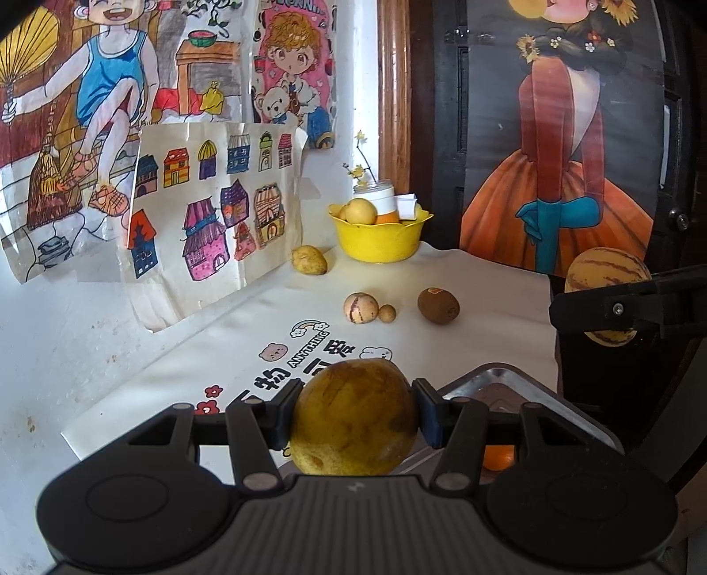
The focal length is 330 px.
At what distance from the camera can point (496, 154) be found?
2.574ft

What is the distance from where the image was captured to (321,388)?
0.382ft

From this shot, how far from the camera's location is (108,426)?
0.907 feet

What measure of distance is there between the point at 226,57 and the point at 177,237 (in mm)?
279

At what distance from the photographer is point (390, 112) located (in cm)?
65.3

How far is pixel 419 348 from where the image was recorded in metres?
0.43

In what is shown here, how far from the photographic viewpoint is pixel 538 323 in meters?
0.47

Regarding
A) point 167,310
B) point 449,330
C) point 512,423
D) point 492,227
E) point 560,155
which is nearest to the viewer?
point 512,423

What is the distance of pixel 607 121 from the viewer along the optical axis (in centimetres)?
58.3

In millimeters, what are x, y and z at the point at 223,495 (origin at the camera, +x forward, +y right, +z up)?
(53, -26, -37)

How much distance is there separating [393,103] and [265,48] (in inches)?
13.18

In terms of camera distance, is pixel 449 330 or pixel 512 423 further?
pixel 449 330

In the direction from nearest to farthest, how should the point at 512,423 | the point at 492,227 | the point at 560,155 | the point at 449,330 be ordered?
the point at 512,423 → the point at 449,330 → the point at 560,155 → the point at 492,227

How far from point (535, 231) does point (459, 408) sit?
90.7cm

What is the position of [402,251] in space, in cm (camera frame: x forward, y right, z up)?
(65.5, 9.3, 11.3)

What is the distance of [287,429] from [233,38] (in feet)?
1.73

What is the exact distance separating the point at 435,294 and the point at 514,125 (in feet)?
2.06

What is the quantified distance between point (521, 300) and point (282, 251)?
0.45 metres

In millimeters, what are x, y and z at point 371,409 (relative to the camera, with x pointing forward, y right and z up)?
(110, 5, -35)

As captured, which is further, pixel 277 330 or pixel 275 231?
pixel 275 231

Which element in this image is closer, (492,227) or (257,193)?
(257,193)

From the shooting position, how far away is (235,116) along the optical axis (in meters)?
0.41

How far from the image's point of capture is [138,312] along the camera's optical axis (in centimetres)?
34.6
